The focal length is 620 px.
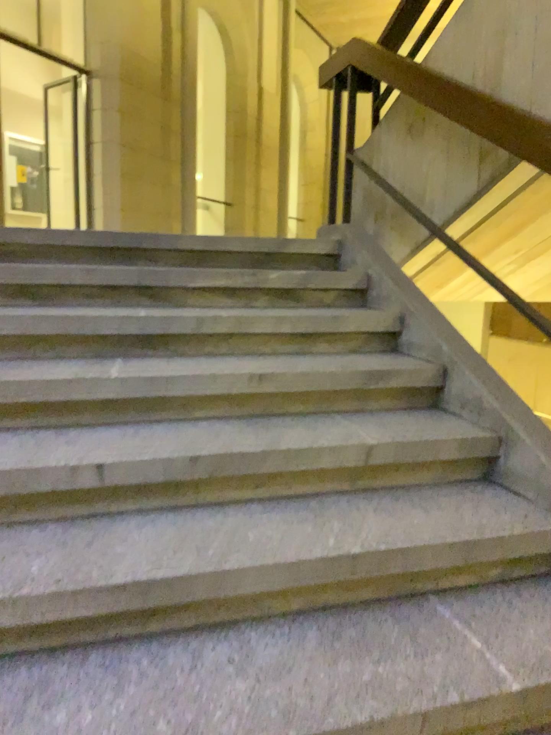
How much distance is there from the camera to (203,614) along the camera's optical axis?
53.8 inches

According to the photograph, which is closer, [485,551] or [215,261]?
[485,551]

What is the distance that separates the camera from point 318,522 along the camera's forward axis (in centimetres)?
156

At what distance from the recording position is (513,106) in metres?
2.09

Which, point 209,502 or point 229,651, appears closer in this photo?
point 229,651

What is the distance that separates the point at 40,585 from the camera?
1.27 m

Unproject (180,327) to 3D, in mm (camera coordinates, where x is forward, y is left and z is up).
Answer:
(2180, 331, 114)

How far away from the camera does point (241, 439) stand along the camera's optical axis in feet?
5.86

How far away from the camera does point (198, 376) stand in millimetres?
1904

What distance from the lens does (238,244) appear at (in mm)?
3141

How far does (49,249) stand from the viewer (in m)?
2.62

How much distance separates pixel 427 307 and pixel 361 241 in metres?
0.85

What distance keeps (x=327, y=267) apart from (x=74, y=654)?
210 cm

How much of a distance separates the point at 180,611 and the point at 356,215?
2.50 m

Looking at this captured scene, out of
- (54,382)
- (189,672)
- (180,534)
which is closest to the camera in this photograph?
(189,672)

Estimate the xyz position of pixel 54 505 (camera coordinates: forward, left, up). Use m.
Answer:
(1.52, 0.54, -0.36)

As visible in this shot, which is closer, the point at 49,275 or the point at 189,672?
the point at 189,672

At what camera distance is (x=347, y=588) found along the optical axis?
57.8 inches

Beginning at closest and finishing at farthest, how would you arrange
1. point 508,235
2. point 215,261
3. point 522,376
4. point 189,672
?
1. point 189,672
2. point 522,376
3. point 508,235
4. point 215,261

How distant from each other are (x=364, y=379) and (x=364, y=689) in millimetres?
1048

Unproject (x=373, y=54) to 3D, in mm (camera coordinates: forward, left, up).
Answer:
(2830, -454, 1401)

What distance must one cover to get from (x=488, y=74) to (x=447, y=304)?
34.4 inches

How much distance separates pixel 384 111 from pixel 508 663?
106 inches
